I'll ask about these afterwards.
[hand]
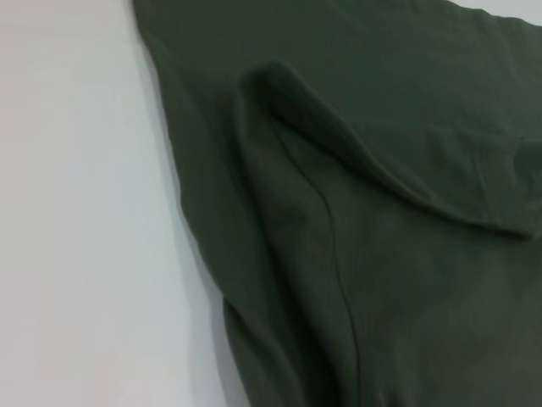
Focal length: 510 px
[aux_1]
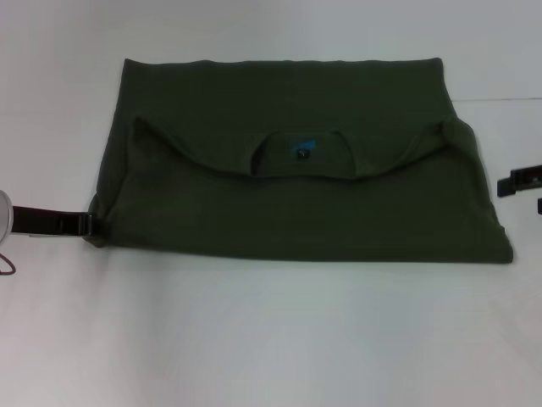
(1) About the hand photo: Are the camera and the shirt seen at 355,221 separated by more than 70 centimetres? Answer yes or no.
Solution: no
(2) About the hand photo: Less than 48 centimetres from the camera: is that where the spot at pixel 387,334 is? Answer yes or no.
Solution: yes
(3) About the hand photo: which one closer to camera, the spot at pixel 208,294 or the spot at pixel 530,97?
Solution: Closer: the spot at pixel 208,294
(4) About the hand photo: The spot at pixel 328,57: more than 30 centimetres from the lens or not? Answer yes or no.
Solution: yes
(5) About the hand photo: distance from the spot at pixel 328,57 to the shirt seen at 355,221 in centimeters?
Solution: Just about 14.0 centimetres.
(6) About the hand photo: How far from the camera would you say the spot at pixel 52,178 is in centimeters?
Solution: Around 23.1 centimetres.
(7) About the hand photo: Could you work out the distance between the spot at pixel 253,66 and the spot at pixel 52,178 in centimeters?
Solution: I get 14.9 centimetres.
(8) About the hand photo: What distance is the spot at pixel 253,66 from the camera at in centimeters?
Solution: Roughly 32.5 centimetres from the viewpoint.
